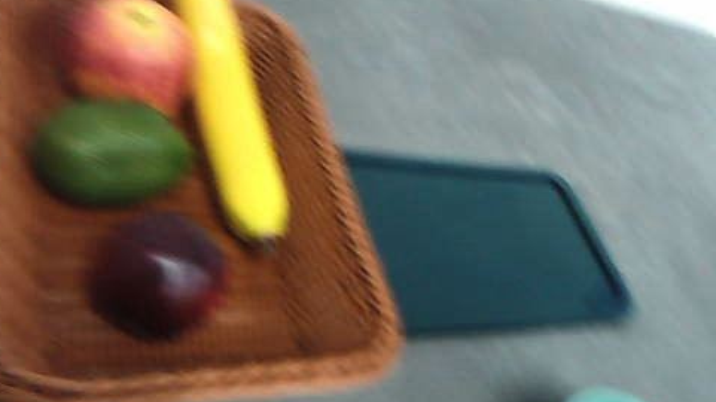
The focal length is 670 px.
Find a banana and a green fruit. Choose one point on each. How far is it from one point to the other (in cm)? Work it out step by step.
Banana: pixel (228, 88), depth ~ 41.0 cm
Green fruit: pixel (110, 151), depth ~ 34.3 cm
Gap in the image plane ~ 6.8 cm
Depth gap = 41.0 - 34.3 = 6.7 cm
Distance = sqrt(gap in the image plane**2 + depth gap**2) = sqrt(6.8**2 + 6.7**2) = 9.5 cm
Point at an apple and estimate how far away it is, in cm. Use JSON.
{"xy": [124, 48], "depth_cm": 36.8}
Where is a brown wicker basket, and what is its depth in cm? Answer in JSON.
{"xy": [331, 311], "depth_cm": 37.3}
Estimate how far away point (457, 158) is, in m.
0.577
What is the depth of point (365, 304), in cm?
36.0
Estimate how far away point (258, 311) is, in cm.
38.4
